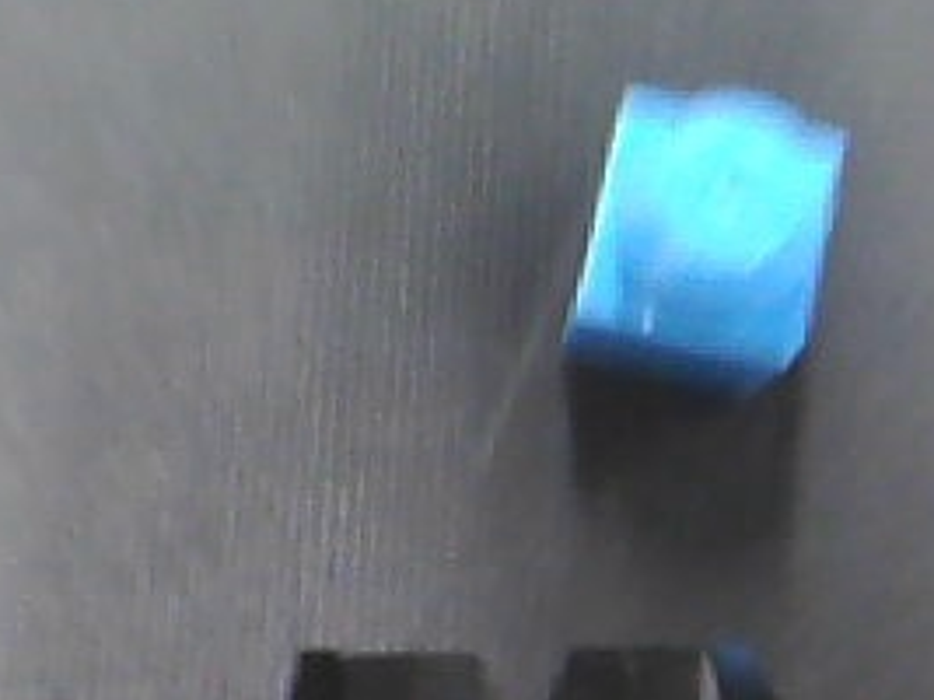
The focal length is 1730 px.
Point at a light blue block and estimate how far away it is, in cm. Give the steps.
Pixel: (718, 194)
Opposite edges: (597, 210), (822, 258)
Apparent size = √((822 - 597)² + (258 - 210)²) = 230 px
Physical size ≈ 3.2 cm
Depth = focal length · physical size / apparent size = 1730 · 3.2 / 230 = 24.1 cm
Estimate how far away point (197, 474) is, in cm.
26.0
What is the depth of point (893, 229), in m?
0.275
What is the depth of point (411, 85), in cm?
28.1
